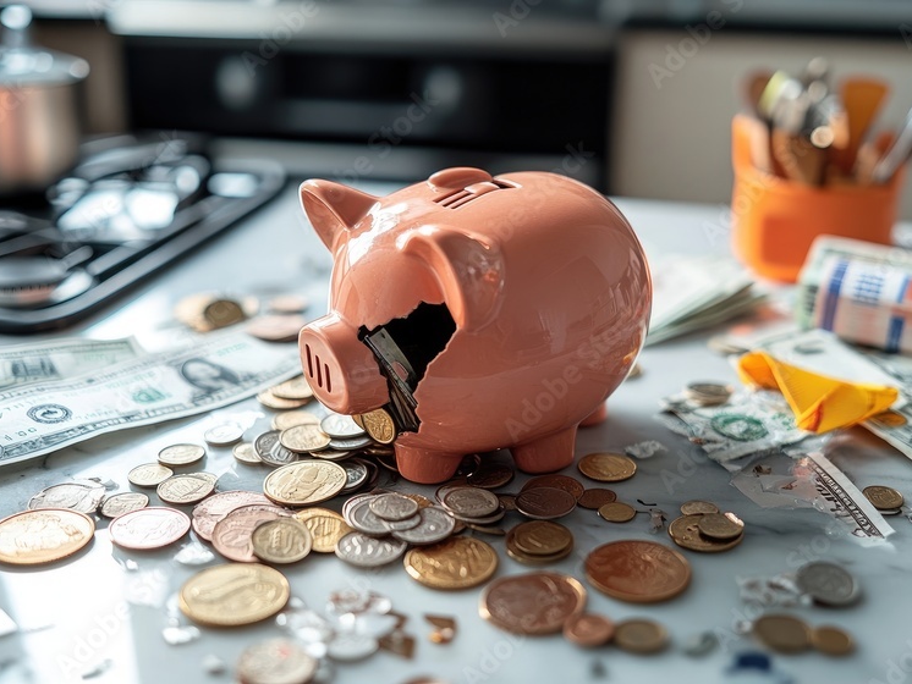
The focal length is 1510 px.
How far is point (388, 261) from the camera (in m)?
0.502
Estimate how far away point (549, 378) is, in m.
0.511
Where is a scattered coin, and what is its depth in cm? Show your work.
Location: (638, 571)
Edges: (584, 566), (691, 577)
Apparent size = √((691 − 584)² + (577 − 566)²) = 108 px
True size ≈ 3.4 cm
Distance = focal length × true size / apparent size = 1510 × 3.4 / 108 = 47.5 cm
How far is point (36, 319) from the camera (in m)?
0.638
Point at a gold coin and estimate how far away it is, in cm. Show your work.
Location: (234, 595)
Edges: (179, 601), (287, 588)
Apparent size = √((287 − 179)² + (601 − 588)²) = 109 px
True size ≈ 3.4 cm
Distance = focal length × true size / apparent size = 1510 × 3.4 / 109 = 47.1 cm
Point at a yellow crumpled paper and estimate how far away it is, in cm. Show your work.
Location: (817, 393)
Edges: (739, 369), (886, 409)
Apparent size = √((886 − 739)² + (409 − 369)²) = 152 px
True size ≈ 5.9 cm
Distance = focal length × true size / apparent size = 1510 × 5.9 / 152 = 58.6 cm
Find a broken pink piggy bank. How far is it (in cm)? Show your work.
Location: (477, 313)
Edges: (308, 325), (648, 315)
Apparent size = √((648 − 308)² + (325 − 315)²) = 340 px
True size ≈ 11.5 cm
Distance = focal length × true size / apparent size = 1510 × 11.5 / 340 = 51.1 cm
